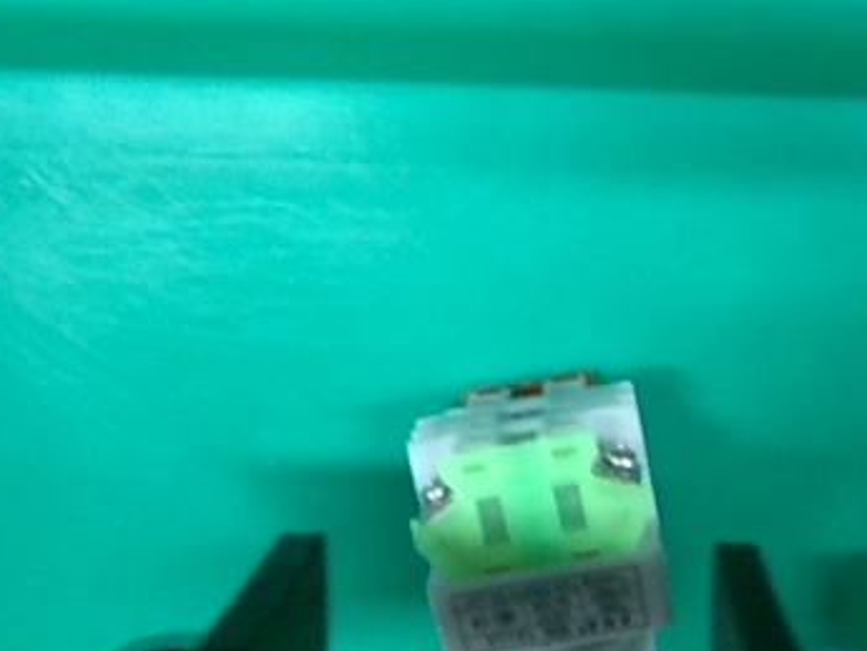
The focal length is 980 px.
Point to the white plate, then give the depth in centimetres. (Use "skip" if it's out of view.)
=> skip
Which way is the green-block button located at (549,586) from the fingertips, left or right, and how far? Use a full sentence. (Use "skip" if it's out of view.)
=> Laterally, the green-block button located at (549,586) lies away from the gripper tips by 0.6 cm to the right.
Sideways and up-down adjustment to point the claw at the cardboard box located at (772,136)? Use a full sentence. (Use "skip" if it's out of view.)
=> skip
